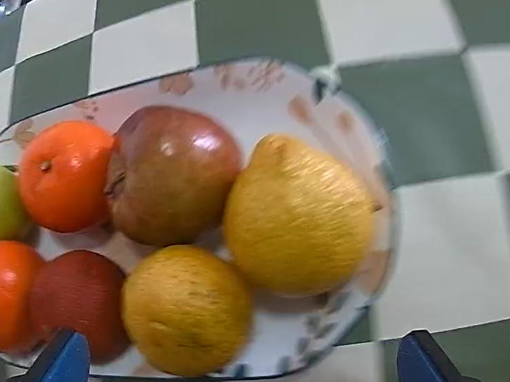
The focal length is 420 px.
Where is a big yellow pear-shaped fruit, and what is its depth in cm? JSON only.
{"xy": [299, 216], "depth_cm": 14.6}
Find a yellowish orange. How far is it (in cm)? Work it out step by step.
Pixel: (187, 309)
Endpoints: (146, 256), (228, 363)
Apparent size = sqrt((228 - 146)**2 + (363 - 256)**2) = 135 px
Actual size ~ 5.4 cm
Depth = focal length * actual size / apparent size = 420 * 5.4 / 135 = 16.8 cm
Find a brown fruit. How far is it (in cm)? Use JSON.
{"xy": [79, 304], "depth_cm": 17.6}
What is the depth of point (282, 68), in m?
0.200
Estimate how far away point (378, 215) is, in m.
0.179
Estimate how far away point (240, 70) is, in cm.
20.7
